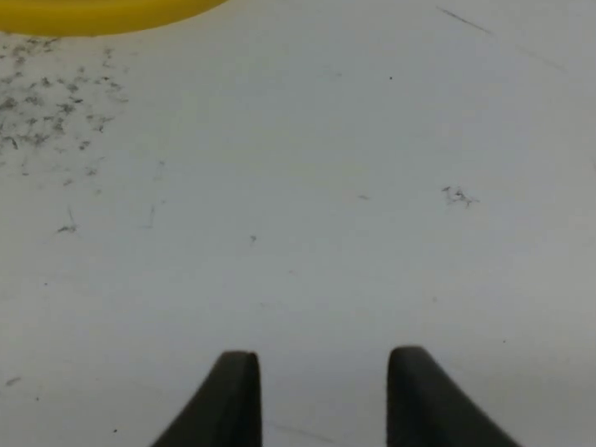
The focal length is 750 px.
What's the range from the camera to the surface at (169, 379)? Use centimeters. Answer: 25.7
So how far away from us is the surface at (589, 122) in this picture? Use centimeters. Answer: 37.7
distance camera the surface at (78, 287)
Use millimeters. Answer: 284
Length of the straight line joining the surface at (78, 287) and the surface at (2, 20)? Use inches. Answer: 7.8
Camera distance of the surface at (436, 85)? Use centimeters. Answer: 39.6
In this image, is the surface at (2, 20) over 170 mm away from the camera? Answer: yes
